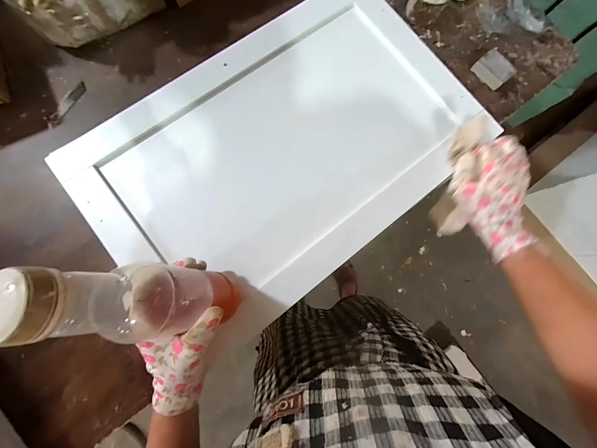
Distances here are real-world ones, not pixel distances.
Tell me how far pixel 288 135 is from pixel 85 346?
0.454 m

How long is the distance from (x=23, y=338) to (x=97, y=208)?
0.804 ft

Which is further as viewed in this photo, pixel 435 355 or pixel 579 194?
pixel 579 194

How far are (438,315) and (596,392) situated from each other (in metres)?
1.088

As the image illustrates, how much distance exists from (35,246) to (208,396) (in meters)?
0.844

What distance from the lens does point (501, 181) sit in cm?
30.2

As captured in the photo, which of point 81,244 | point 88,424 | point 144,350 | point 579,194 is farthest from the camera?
point 579,194

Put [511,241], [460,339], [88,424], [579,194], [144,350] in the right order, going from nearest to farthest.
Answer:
[144,350] → [511,241] → [88,424] → [579,194] → [460,339]

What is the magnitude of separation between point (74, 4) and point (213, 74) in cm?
26.7

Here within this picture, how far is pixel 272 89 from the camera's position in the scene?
36.6cm

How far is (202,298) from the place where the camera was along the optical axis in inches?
9.90

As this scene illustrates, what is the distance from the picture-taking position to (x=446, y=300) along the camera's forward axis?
1.215m

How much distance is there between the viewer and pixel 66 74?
455 millimetres

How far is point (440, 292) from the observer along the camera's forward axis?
122.1cm

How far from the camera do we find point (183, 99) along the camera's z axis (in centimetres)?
36.5

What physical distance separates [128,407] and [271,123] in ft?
1.600

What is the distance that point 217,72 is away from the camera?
36.9cm

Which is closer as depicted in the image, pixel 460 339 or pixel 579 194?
pixel 579 194

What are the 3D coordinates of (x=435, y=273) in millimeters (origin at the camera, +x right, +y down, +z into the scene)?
(666, 239, 1228)

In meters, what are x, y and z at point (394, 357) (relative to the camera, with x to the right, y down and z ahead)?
(0.137, 0.191, 0.361)

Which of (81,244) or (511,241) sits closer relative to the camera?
(511,241)

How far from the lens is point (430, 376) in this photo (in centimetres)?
23.2

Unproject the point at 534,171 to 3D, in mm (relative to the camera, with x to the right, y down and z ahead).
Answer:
(1262, -282, 1351)
